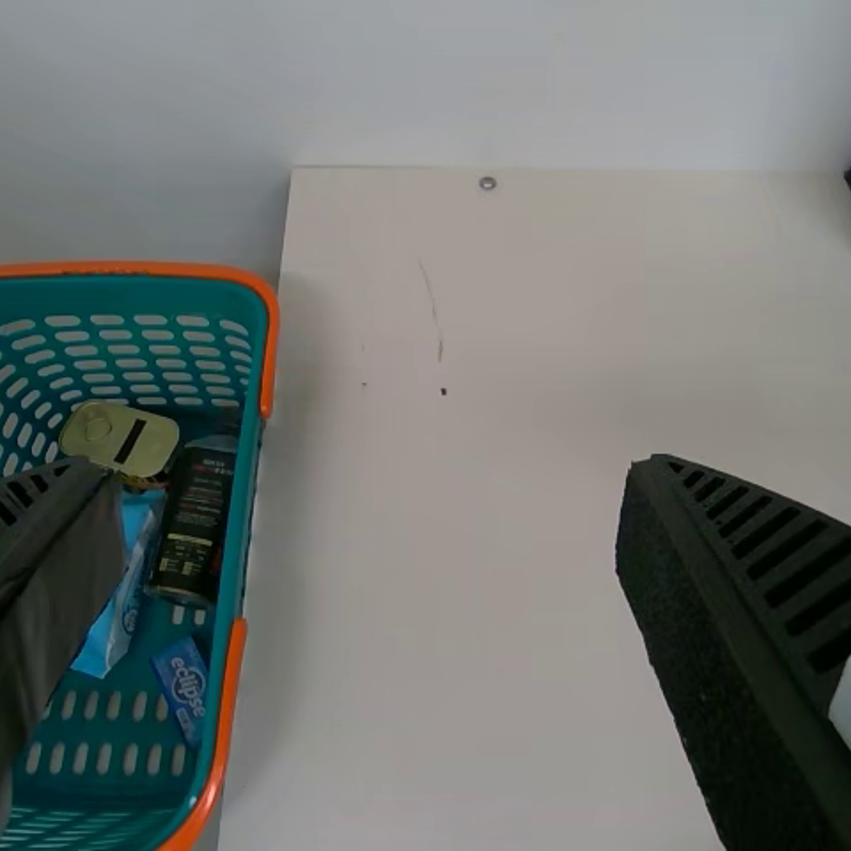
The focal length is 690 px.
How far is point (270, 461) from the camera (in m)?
0.475
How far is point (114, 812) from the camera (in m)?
0.480
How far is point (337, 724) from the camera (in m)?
0.400
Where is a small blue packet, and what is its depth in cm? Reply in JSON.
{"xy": [183, 688], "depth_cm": 51.8}
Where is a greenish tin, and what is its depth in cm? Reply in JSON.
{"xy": [123, 438], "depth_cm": 58.7}
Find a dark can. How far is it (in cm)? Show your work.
Location: (192, 522)
Opposite edges: (179, 601), (212, 448)
Size in pixels = √((212 − 179)² + (601 − 448)²) = 157 px
True size ≈ 12.1 cm
Depth = focal length × true size / size in pixels = 690 × 12.1 / 157 = 53.2 cm
